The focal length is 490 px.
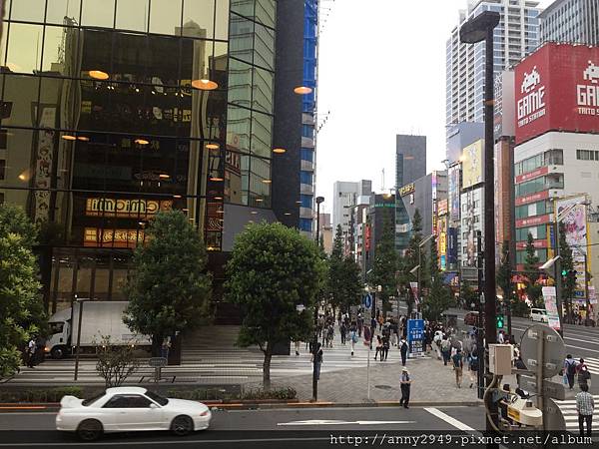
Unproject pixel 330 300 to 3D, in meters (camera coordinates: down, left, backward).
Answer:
(8.99, -3.70, -57.53)

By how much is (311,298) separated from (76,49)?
21.0 meters

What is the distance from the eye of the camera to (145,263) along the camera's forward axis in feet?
71.0

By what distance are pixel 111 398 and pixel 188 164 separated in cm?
1806

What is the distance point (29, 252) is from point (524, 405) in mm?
17053

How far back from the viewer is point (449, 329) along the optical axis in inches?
1492

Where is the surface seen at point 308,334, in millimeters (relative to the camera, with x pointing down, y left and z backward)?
(4301, -370, -19047)

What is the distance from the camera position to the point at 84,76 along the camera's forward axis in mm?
28312

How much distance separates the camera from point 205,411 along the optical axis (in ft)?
44.4

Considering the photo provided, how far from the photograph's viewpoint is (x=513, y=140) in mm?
78562

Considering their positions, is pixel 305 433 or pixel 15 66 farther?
pixel 15 66

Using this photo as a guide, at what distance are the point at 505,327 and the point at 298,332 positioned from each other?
38.8m

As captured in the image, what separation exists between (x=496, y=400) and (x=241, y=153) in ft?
79.7

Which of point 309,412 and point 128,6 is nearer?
point 309,412

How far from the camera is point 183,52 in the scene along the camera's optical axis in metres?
29.1

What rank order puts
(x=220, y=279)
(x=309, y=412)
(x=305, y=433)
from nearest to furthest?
1. (x=305, y=433)
2. (x=309, y=412)
3. (x=220, y=279)

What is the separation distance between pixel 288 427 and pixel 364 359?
14467 mm

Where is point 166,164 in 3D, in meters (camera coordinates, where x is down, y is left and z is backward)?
(-3.56, 7.86, -28.83)

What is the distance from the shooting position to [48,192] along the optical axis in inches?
1093

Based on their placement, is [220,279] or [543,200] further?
[543,200]

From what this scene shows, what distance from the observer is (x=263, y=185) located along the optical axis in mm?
31703

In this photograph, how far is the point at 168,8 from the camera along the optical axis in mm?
29234

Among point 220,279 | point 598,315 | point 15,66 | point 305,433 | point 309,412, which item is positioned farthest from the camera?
point 598,315
